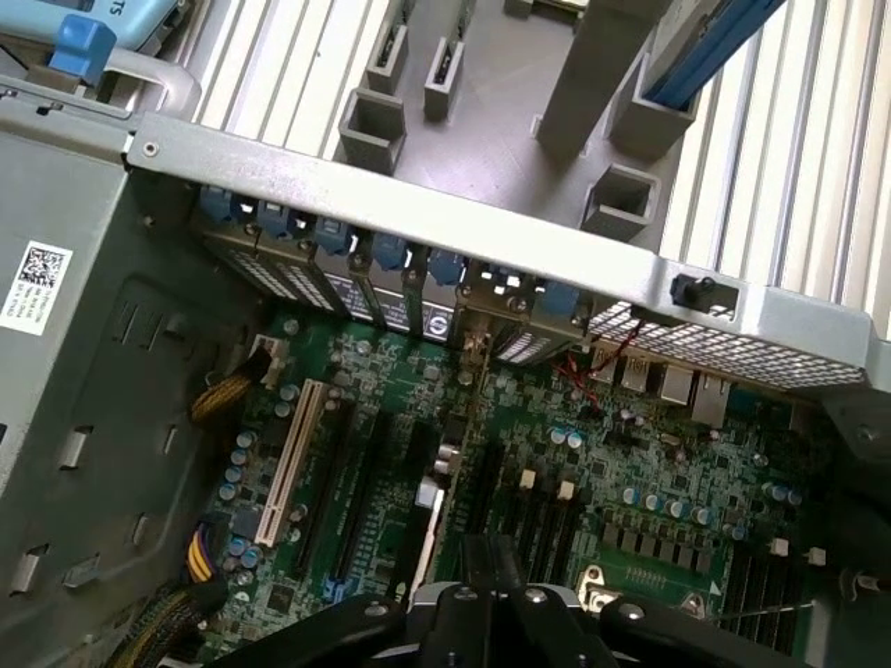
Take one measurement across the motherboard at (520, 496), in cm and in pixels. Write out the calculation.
Actual size ~ 32.6 cm
Opposite edges: (219, 484), (821, 508)
Size in pixels = sqrt((821 - 219)**2 + (508 - 484)**2) = 602 px
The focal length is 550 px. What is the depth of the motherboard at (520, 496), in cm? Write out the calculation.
Distance from the camera = focal length * actual size / size in pixels = 550 * 32.6 / 602 = 29.8 cm
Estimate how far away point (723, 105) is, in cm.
36.4
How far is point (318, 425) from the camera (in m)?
0.294
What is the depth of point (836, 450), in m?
0.304
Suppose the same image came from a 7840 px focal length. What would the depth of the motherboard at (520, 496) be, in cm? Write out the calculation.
Distance from the camera = focal length * actual size / size in pixels = 7840 * 32.6 / 602 = 424.6 cm
